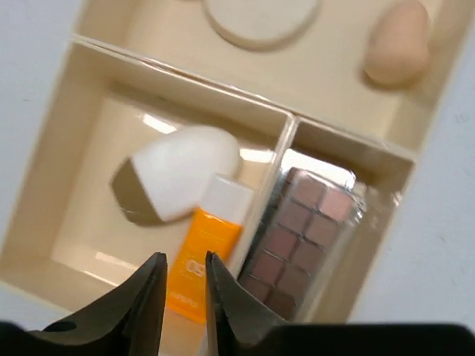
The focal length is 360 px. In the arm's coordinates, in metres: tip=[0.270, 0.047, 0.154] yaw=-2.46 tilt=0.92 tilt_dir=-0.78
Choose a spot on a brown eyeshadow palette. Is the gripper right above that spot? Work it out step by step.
Brown eyeshadow palette: at (312, 215)
Where the gripper would land: (212, 247)
Gap right in the image ~ 0.071 m
Gap up in the image ~ 0.024 m
Image right, in the arm's axes = (cos(yaw), sin(yaw)) = (cos(-2.46), sin(-2.46)) = (-0.777, -0.630)
Image up, in the arm's axes = (-sin(yaw), cos(yaw)) = (0.630, -0.777)
Move = gap right * image right + gap up * image up = 0.071 * (-0.777, -0.630) + 0.024 * (0.630, -0.777) = (-0.040, -0.063) m
Target = tip + move = (0.270, 0.047) + (-0.040, -0.063) = (0.230, -0.016) m
Distance to move = sqrt((-0.040)**2 + (-0.063)**2) = 0.075 m
Lined up (within 0.02 m)? 0.075 >= 0.02, so no
